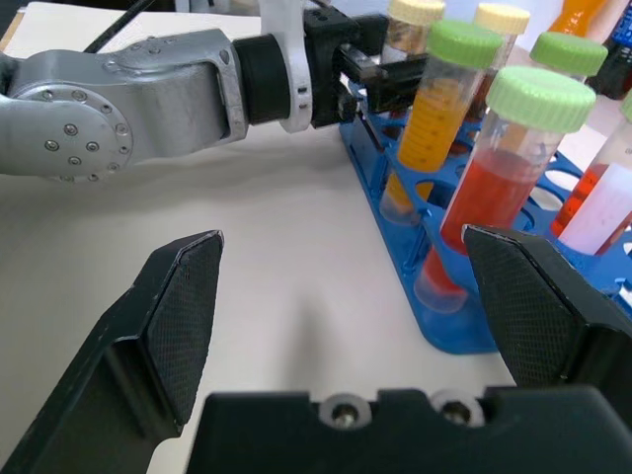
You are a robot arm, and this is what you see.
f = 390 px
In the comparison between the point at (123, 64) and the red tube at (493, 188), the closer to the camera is the red tube at (493, 188).
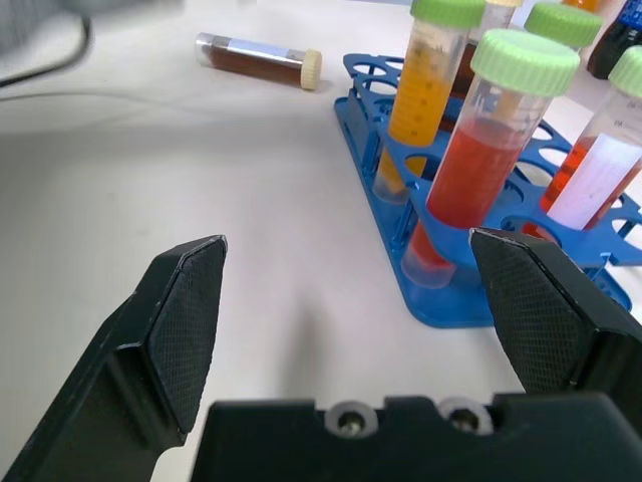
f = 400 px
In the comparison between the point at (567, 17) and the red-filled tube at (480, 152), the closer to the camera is the red-filled tube at (480, 152).
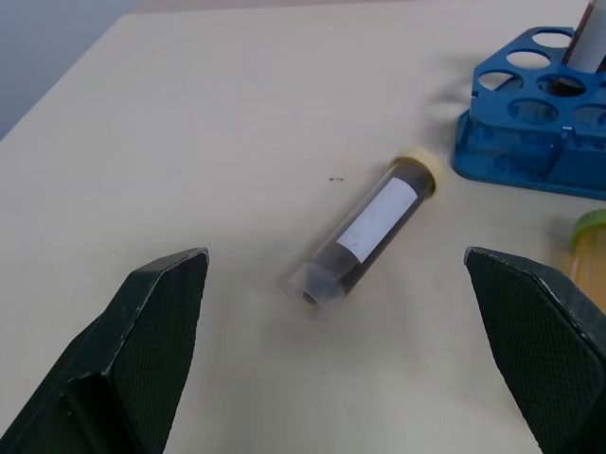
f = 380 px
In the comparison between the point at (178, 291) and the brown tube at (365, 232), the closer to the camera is the point at (178, 291).
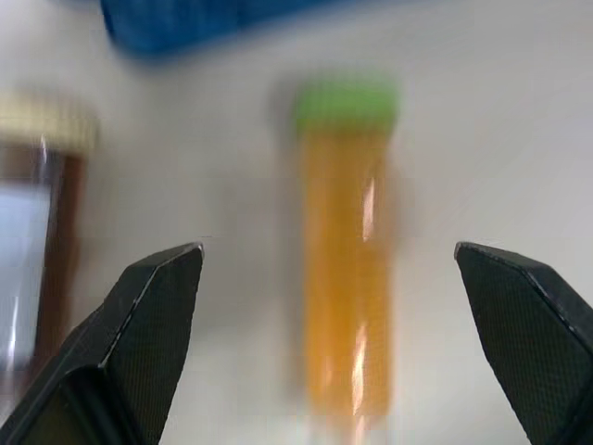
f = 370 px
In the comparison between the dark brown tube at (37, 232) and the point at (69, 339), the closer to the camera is the point at (69, 339).
